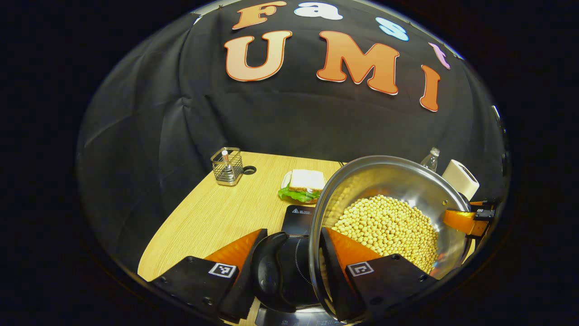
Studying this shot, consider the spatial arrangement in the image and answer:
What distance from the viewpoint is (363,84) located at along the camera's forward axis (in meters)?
0.438

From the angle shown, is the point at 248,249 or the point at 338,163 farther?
the point at 338,163

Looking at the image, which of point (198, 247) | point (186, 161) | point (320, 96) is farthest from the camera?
point (186, 161)

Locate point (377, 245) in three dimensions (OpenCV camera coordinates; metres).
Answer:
(0.120, 0.125, 0.135)

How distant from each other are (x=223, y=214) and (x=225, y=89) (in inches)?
23.70

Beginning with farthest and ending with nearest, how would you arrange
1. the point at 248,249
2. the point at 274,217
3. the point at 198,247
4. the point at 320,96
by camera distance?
the point at 320,96 > the point at 274,217 > the point at 198,247 > the point at 248,249

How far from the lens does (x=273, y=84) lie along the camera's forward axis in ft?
1.693

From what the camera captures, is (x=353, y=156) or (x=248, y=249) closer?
(x=248, y=249)

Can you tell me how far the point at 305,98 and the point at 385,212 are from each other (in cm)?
53.1

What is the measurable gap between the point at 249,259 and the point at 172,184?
0.708 m

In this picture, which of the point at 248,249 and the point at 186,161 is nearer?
the point at 248,249

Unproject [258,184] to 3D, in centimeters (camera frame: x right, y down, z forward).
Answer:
(-10.2, 8.2, 47.1)

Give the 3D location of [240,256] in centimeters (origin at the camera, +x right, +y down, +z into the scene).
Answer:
(-3.5, 7.6, 8.1)

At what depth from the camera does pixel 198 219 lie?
0.302 metres

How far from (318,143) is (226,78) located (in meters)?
0.563

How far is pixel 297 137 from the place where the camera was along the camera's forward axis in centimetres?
65.6

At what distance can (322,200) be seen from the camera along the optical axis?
13.7 cm

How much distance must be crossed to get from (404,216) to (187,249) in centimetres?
44.4

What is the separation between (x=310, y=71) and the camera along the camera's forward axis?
1.487ft

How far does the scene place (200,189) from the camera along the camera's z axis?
408 millimetres

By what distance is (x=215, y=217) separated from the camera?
12.62 inches

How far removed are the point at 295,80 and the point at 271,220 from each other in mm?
563

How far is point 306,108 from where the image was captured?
0.562m
